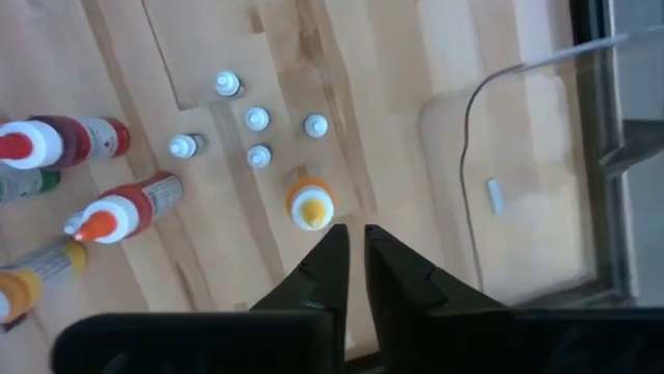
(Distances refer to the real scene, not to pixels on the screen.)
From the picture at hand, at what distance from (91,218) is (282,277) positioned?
0.17 meters

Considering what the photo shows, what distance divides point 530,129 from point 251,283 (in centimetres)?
30.2

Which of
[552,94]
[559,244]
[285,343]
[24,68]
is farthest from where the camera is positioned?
[559,244]

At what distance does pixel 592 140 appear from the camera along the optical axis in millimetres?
321

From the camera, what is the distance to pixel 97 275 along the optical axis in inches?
11.82

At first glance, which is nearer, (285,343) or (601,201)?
(285,343)

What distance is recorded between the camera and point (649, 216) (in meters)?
0.35

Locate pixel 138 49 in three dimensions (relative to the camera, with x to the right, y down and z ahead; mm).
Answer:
(-155, -111, 272)

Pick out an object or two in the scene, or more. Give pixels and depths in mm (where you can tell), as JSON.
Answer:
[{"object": "orange bottle", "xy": [308, 203], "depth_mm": 210}, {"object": "clear plastic container", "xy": [519, 178]}]

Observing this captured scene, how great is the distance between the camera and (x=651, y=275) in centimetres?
36.8

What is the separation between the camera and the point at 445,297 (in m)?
0.06

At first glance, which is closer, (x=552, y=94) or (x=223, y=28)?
(x=223, y=28)

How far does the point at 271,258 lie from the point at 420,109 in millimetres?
193

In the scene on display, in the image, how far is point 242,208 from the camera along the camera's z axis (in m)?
0.30

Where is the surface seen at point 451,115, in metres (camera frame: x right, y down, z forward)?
(0.112, -0.064, 0.309)

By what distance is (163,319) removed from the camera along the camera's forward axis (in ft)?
0.11

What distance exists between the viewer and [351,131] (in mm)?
301

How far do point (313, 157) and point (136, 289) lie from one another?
0.663 ft
